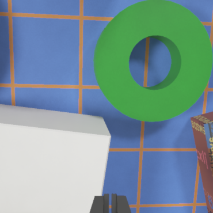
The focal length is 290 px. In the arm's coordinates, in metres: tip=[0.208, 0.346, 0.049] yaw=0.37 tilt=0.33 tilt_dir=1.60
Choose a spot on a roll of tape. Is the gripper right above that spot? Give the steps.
Roll of tape: pixel (182, 50)
Spot straight below the gripper: (102, 174)
Offset right in the image ≈ 0.052 m
Offset up in the image ≈ 0.064 m
Image right, in the arm's axes = (cos(yaw), sin(yaw)) = (cos(0.37), sin(0.37)) = (0.932, 0.362)
Image up, in the arm's axes = (-sin(yaw), cos(yaw)) = (-0.362, 0.932)
Move = offset right · image right + offset up · image up = 0.052 · (0.932, 0.362) + 0.064 · (-0.362, 0.932) = (0.025, 0.078) m
New position = tip + move = (0.208, 0.346) + (0.025, 0.078) = (0.233, 0.424) m
Length of the move = √(0.025² + 0.078²) = 0.082 m
Lined up (within 0.02 m)? 0.082 ≥ 0.02, so no
